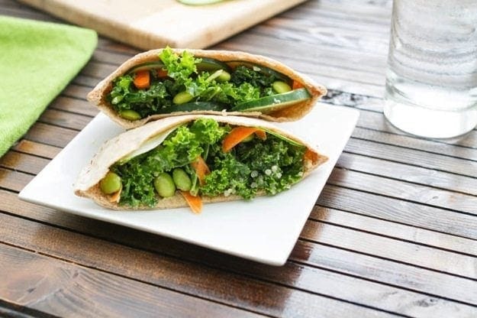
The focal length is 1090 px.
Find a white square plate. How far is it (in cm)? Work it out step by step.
Pixel: (220, 219)
Edge pixels: (19, 196), (321, 189)
Apparent span = √((321 − 19)² + (196 − 189)²) = 302 px
True span ≈ 20.1 cm
Depth = focal length × true span / apparent span = 1090 × 20.1 / 302 = 72.5 cm
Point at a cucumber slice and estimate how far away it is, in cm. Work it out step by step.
Pixel: (273, 102)
Edge pixels: (231, 110), (309, 94)
Apparent span = √((309 − 231)² + (110 − 94)²) = 80 px
True span ≈ 5.6 cm
Depth = focal length × true span / apparent span = 1090 × 5.6 / 80 = 76.3 cm
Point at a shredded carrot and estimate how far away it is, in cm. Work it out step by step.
Pixel: (236, 137)
Edge pixels: (222, 147), (253, 127)
Apparent span = √((253 − 222)² + (147 − 127)²) = 37 px
True span ≈ 2.5 cm
Depth = focal length × true span / apparent span = 1090 × 2.5 / 37 = 73.6 cm
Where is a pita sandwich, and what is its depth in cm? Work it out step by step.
Pixel: (195, 163)
Edge pixels: (78, 176), (323, 156)
Apparent span = √((323 − 78)² + (176 − 156)²) = 246 px
True span ≈ 16.5 cm
Depth = focal length × true span / apparent span = 1090 × 16.5 / 246 = 73.1 cm
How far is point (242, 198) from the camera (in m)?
0.735
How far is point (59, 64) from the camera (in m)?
0.932
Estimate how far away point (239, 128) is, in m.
0.744
